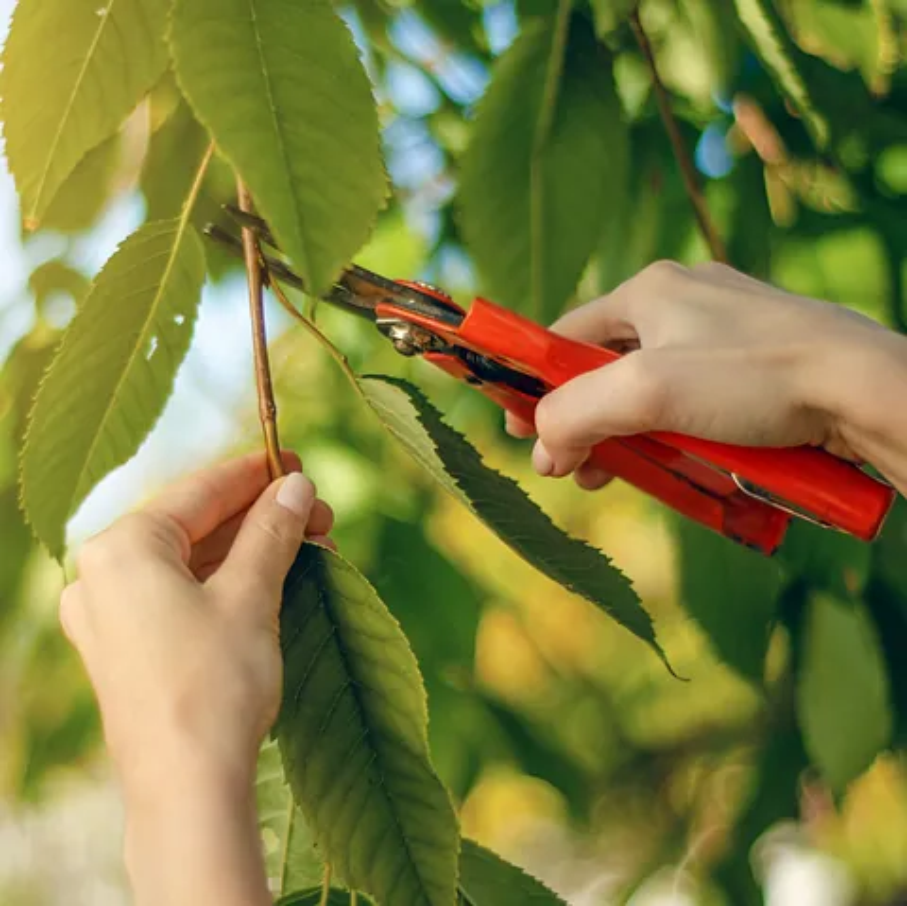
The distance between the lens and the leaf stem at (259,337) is 51.5 cm.
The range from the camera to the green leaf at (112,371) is 51.2 cm.
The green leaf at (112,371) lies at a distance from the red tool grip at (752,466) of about 18.4 cm.
